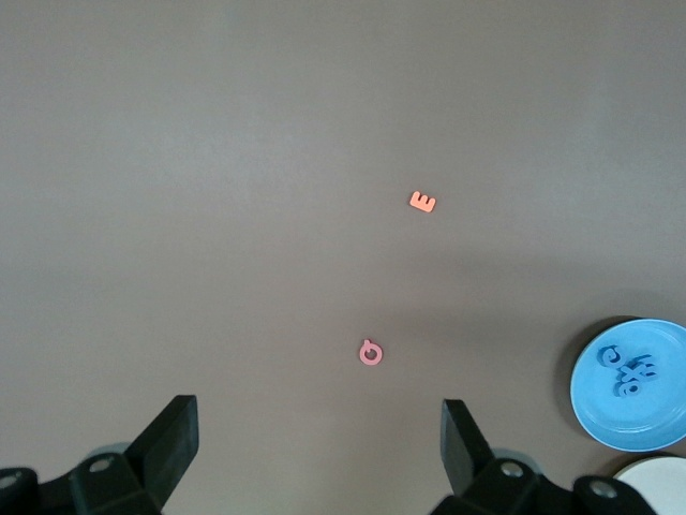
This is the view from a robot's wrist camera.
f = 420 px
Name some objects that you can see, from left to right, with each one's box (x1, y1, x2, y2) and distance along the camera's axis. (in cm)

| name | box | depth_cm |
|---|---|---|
| pink letter | [359, 339, 383, 366] | 61.3 |
| orange letter | [409, 191, 436, 212] | 57.6 |
| blue plate | [570, 319, 686, 452] | 59.5 |

